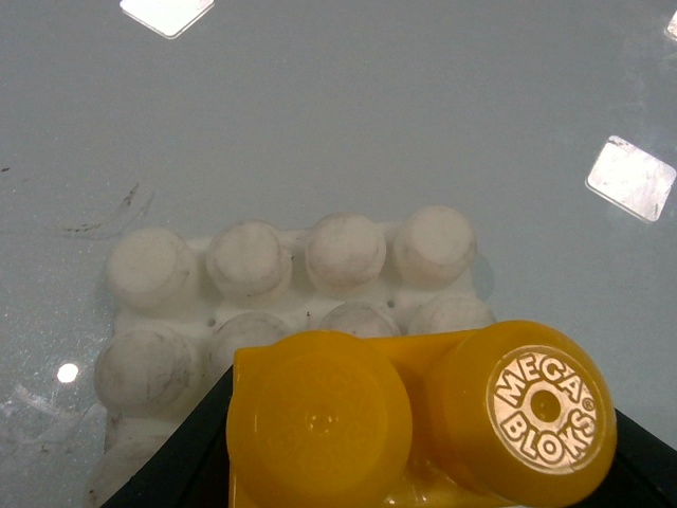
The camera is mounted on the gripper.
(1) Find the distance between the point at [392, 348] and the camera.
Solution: 0.075 m
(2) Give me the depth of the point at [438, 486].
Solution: 0.069 m
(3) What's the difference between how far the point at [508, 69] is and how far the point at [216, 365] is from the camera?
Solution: 0.099 m
